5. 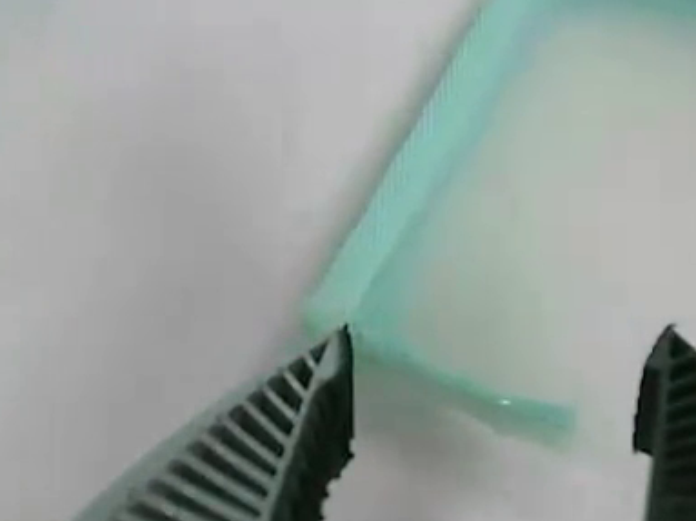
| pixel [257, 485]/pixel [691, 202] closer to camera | pixel [257, 485] |
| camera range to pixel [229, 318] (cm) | 21.0 |
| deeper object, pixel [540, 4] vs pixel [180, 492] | pixel [540, 4] |
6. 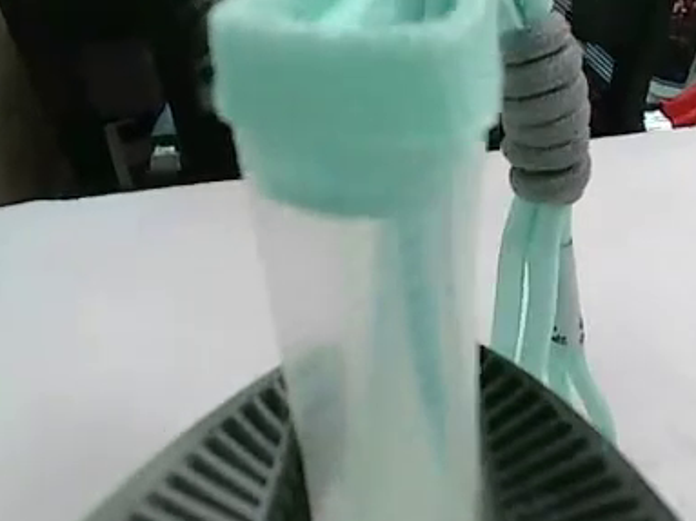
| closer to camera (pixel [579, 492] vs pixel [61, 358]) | pixel [579, 492] |
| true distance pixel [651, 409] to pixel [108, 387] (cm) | 19.9 |
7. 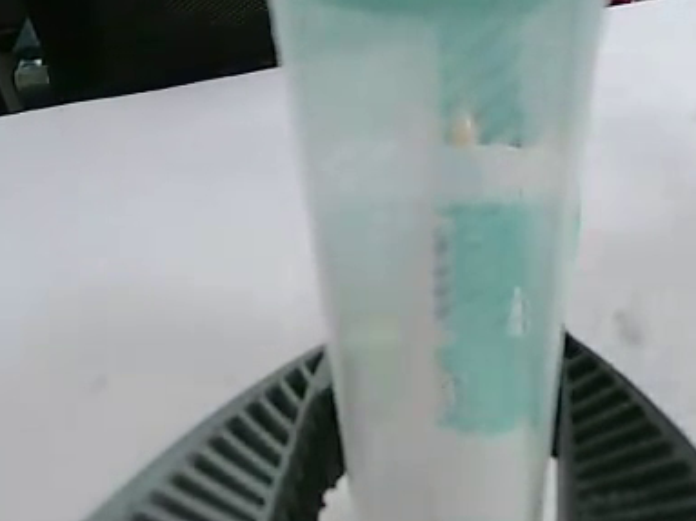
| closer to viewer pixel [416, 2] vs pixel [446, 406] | pixel [416, 2] |
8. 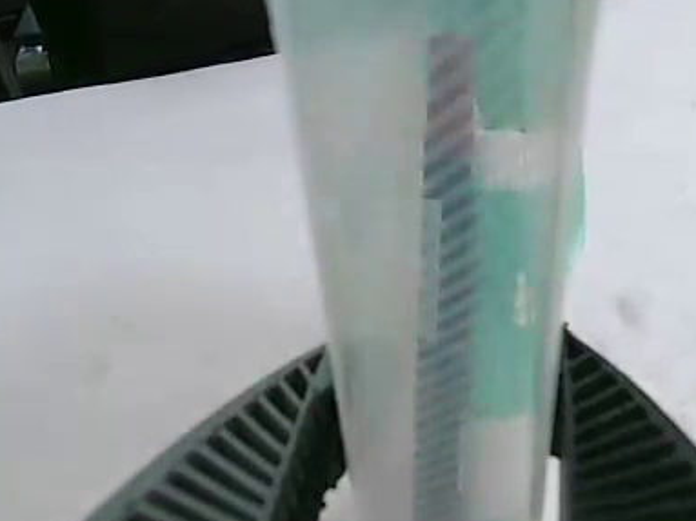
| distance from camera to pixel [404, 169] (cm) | 8.8 |
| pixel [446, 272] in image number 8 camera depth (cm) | 9.5 |
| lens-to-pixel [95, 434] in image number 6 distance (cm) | 30.0 |
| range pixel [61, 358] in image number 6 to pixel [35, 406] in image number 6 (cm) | 2.3 |
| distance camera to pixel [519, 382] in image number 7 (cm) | 14.8 |
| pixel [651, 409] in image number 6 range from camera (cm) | 29.8 |
